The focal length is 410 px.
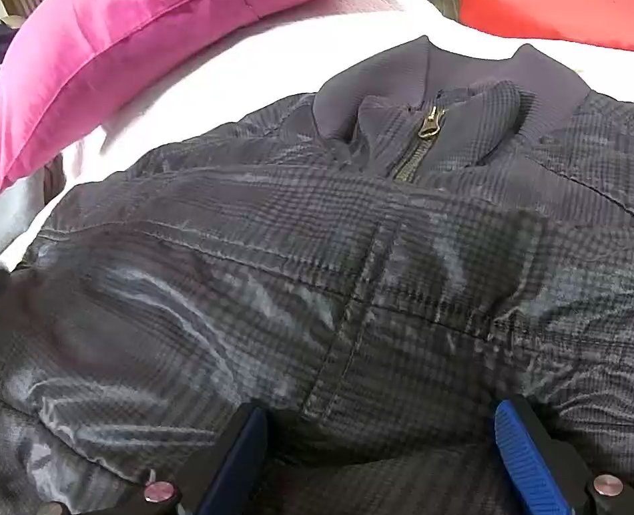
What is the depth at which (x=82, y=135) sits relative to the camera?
341 millimetres

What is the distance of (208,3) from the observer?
26.5 centimetres

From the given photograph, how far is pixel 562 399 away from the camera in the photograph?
0.090 meters

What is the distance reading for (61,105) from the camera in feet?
0.929

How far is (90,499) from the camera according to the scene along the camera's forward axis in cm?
9.9

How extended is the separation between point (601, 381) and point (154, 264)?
0.152 metres

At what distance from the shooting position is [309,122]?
23.1cm

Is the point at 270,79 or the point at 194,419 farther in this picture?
the point at 270,79

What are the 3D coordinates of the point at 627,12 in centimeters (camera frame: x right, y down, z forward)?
(31.4, -27.7, 28.3)

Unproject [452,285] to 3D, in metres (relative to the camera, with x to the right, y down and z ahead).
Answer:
(0.037, 0.007, 0.108)

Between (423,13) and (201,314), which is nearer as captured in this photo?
(201,314)

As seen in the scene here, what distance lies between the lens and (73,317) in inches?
5.95

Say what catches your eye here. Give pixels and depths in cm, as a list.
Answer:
- white bed [476,43]: 30.5 cm
- pink pillow [157,23]: 26.3 cm
- dark checked jacket [404,263]: 11.4 cm

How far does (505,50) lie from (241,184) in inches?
10.51

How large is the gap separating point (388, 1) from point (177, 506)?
1.318ft

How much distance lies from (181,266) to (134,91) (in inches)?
10.87

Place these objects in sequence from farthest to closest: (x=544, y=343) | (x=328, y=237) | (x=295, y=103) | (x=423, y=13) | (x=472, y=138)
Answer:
(x=423, y=13) → (x=295, y=103) → (x=472, y=138) → (x=328, y=237) → (x=544, y=343)

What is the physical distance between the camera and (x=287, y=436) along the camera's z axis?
0.347 ft
